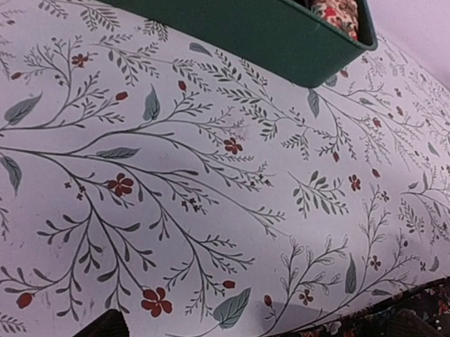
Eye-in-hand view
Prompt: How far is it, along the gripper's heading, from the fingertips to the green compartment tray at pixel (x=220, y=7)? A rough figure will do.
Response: 0.20m.

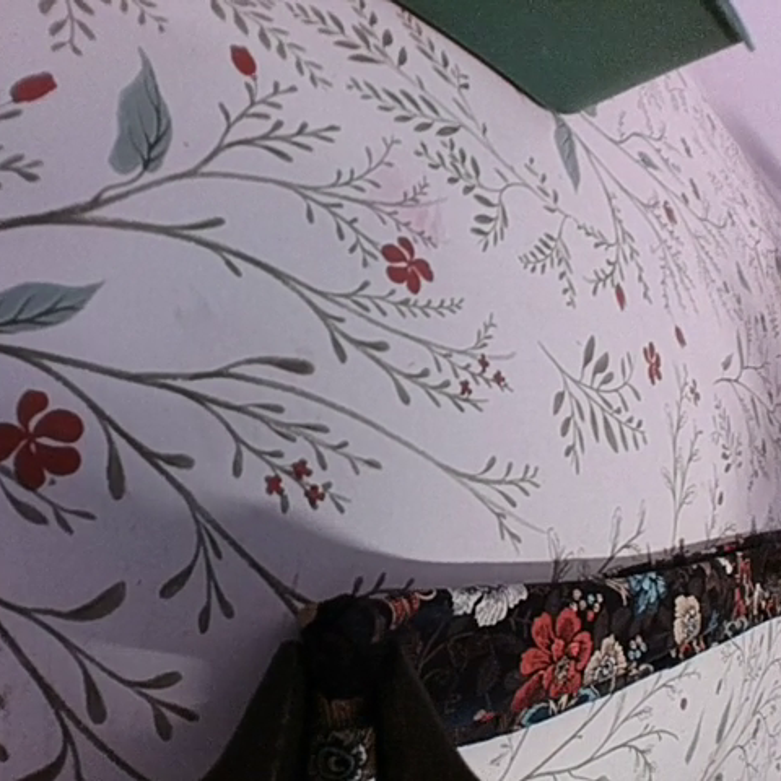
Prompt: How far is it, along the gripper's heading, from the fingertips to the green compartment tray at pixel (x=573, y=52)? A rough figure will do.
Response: 0.12m.

